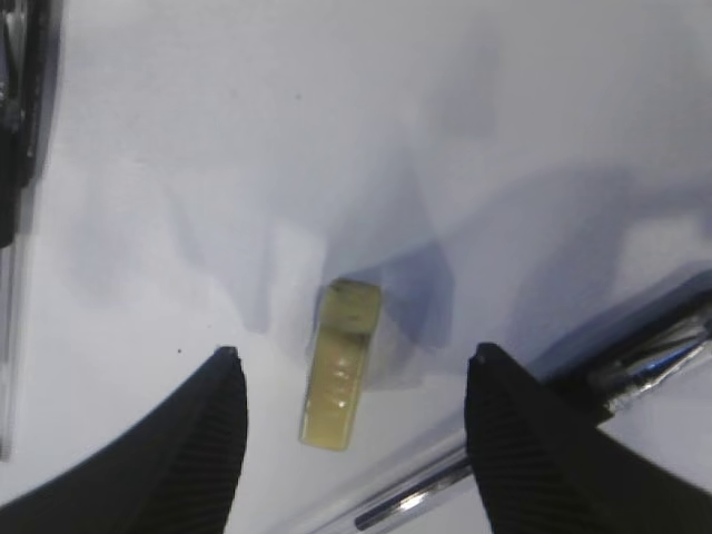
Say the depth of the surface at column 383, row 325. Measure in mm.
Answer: about 135 mm
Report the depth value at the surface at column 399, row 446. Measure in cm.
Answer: about 14.8 cm
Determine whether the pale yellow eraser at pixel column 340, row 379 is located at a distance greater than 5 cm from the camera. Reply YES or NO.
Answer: YES
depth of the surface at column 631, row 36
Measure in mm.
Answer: about 102 mm
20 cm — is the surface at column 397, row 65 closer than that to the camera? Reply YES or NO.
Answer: YES
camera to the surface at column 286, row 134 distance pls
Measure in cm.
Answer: about 12.0 cm
